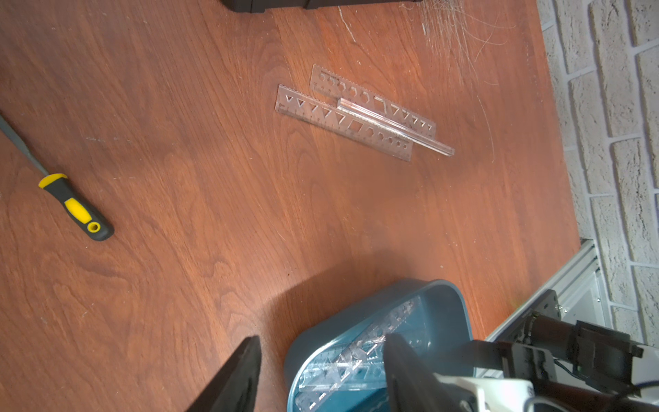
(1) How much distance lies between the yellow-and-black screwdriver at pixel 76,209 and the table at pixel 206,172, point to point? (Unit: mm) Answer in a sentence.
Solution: As the crow flies, the yellow-and-black screwdriver at pixel 76,209 to the table at pixel 206,172 is 105 millimetres.
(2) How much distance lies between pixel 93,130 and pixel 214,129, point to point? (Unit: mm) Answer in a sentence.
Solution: As the crow flies, pixel 93,130 to pixel 214,129 is 102 millimetres.
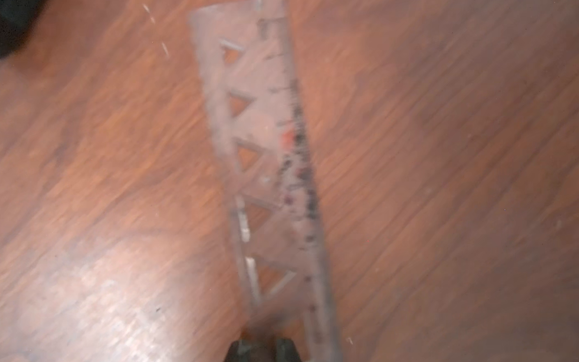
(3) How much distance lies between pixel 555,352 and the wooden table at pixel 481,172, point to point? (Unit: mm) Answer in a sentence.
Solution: As the crow flies, pixel 555,352 to the wooden table at pixel 481,172 is 71 millimetres.
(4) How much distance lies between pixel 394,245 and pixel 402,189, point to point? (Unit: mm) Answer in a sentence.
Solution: As the crow flies, pixel 394,245 to pixel 402,189 is 18 millimetres.
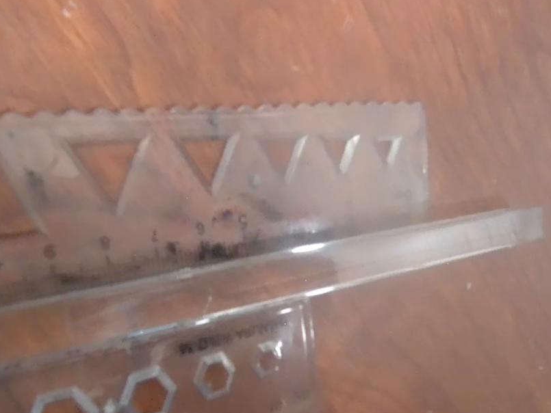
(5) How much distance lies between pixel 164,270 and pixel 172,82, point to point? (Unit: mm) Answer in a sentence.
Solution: As the crow flies, pixel 164,270 to pixel 172,82 is 35 millimetres.
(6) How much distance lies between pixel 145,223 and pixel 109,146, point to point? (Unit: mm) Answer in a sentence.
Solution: As the crow flies, pixel 145,223 to pixel 109,146 is 15 millimetres.
